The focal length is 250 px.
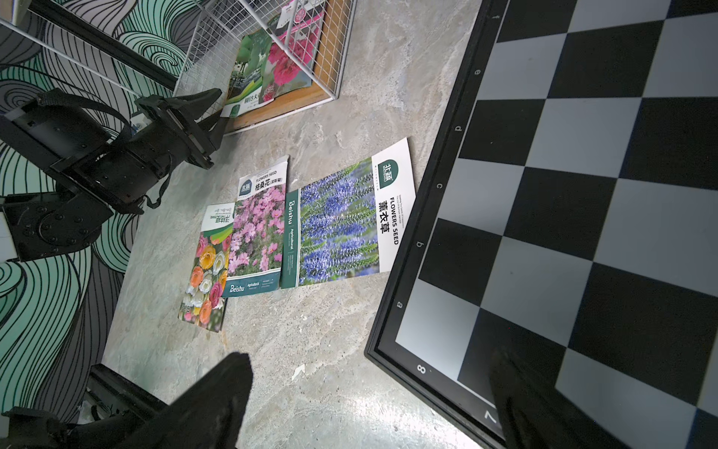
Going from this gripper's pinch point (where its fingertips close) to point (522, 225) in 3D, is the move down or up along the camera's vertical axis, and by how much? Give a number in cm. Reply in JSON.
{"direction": "up", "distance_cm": 4.8}

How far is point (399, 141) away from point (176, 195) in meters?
0.531

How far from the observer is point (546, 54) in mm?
153

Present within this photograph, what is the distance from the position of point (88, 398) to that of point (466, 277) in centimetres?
81.4

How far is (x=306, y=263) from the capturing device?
0.896 ft

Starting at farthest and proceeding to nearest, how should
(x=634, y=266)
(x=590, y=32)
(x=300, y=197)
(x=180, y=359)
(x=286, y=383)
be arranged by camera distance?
(x=180, y=359) > (x=300, y=197) > (x=286, y=383) > (x=590, y=32) > (x=634, y=266)

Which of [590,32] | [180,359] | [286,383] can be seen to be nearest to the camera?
[590,32]

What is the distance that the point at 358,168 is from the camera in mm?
262

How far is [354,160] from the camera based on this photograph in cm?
27.0

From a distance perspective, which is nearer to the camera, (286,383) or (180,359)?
(286,383)

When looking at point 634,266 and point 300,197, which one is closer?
point 634,266

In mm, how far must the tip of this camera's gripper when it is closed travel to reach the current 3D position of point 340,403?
158

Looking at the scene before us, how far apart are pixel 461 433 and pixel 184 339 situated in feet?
1.304

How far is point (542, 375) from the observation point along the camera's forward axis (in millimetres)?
120

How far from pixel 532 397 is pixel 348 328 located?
0.557 feet

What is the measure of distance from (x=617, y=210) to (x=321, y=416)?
25.3cm

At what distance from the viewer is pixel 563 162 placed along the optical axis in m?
0.135

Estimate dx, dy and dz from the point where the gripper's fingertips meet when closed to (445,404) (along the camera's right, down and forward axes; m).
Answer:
(0.043, 0.041, 0.040)

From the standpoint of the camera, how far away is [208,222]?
42.2 centimetres

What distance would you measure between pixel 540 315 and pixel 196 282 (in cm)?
45.0

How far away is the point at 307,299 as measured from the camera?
0.855 feet

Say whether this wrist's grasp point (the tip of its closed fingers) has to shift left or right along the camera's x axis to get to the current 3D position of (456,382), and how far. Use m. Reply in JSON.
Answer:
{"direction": "right", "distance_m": 0.050}

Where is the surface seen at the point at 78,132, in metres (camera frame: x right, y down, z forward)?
(-0.327, -0.094, 0.286)

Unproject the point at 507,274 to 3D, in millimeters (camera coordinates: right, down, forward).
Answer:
(77, 27, 137)

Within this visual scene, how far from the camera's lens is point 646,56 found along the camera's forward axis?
12.6 centimetres

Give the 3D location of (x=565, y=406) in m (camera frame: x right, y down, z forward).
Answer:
(0.054, 0.047, 0.068)
